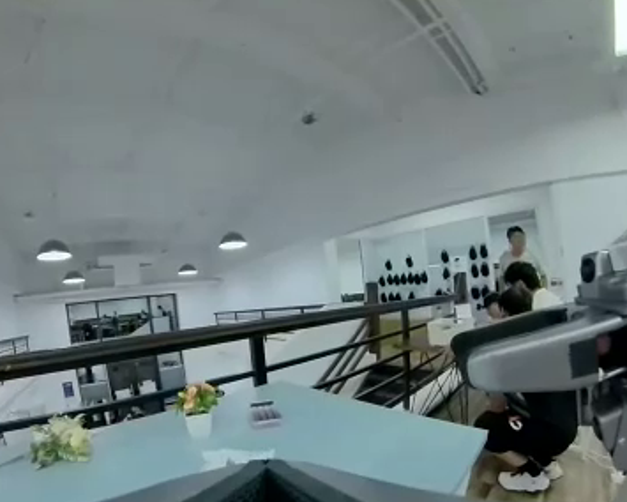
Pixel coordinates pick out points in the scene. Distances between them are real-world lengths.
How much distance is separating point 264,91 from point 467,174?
8.392 feet

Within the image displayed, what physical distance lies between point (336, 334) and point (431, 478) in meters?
3.530

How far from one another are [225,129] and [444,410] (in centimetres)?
409.8

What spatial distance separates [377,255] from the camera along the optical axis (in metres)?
5.844

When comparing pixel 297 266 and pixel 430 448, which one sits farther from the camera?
pixel 297 266

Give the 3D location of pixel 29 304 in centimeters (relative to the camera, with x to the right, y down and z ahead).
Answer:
(-608.4, 74.0, 376.0)

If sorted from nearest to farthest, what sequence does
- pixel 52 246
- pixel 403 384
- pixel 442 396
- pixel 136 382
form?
pixel 403 384
pixel 442 396
pixel 52 246
pixel 136 382

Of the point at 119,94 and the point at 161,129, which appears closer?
the point at 119,94

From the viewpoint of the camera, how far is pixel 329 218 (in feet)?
14.776

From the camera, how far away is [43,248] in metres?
2.518

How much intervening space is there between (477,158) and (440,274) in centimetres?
256.9

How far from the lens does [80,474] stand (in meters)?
0.286

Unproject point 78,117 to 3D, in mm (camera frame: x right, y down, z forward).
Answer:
(-2456, -1686, 2284)

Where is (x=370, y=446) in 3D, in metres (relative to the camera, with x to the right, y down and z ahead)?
(0.141, 0.409, 0.479)

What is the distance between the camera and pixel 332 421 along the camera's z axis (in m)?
0.614

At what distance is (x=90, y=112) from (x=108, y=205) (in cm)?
201.9

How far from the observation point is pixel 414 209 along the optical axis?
3669mm

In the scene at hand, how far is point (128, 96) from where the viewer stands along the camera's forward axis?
2413 millimetres

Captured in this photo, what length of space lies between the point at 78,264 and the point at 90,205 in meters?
1.816

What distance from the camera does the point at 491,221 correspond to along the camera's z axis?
4.699m

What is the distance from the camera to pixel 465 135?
127.51 inches

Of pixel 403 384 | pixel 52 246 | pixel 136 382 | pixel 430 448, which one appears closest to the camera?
pixel 430 448

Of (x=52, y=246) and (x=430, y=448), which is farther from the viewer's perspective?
(x=52, y=246)
